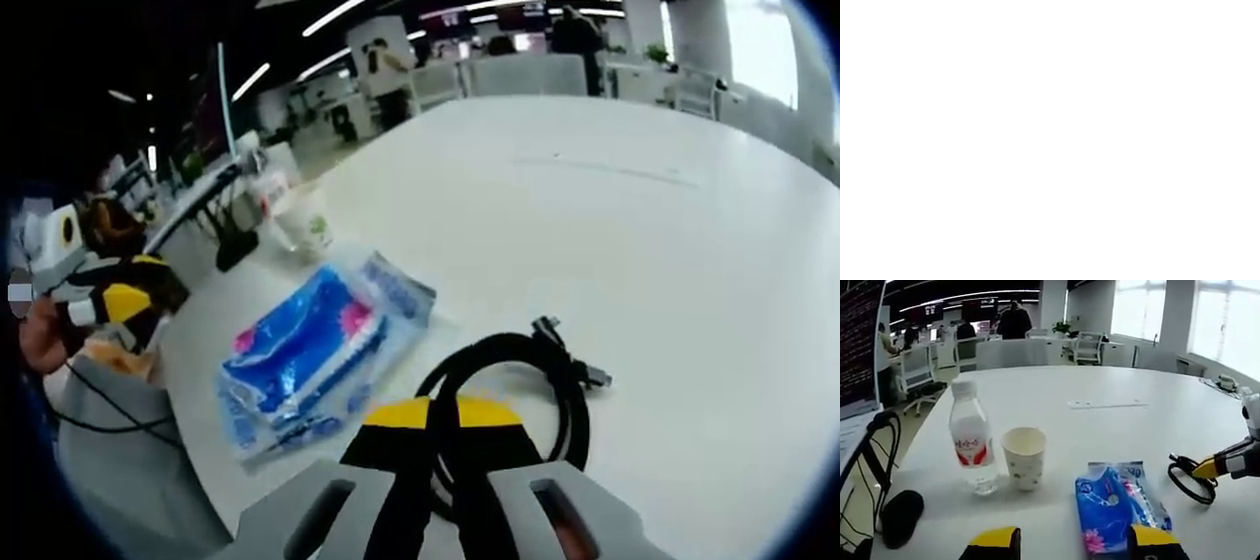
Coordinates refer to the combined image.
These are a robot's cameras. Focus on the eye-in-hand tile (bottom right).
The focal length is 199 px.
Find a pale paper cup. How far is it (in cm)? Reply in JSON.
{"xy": [1023, 456], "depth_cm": 24.8}
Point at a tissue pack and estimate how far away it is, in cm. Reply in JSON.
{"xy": [1117, 514], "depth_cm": 23.9}
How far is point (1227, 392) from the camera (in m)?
1.21
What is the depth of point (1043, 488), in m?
0.30
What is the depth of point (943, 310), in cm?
223.1
